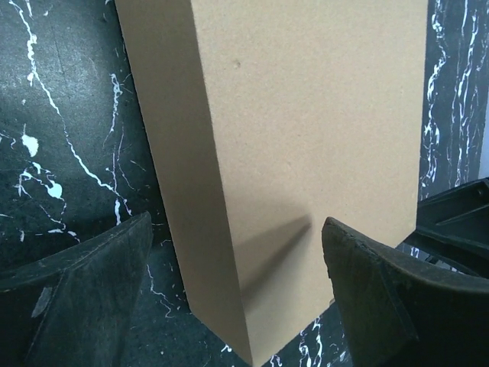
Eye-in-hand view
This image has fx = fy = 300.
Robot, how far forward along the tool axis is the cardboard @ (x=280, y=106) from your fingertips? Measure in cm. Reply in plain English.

The forward offset of the cardboard @ (x=280, y=106) from the gripper's fingertips along the approach axis is 2.7 cm.

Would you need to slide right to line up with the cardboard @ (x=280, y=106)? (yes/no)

Yes

